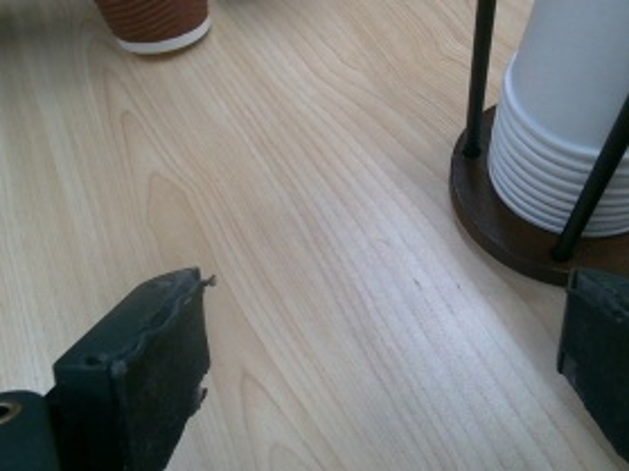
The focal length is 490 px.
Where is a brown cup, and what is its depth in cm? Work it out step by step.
Pixel: (156, 28)
Opposite edges: (111, 27), (208, 27)
Size in pixels = 208 - 111 = 97 px
Physical size ≈ 5.7 cm
Distance from the camera = focal length * physical size / size in pixels = 490 * 5.7 / 97 = 28.8 cm
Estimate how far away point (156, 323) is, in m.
0.076
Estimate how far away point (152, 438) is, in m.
0.072
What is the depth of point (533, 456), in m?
0.168
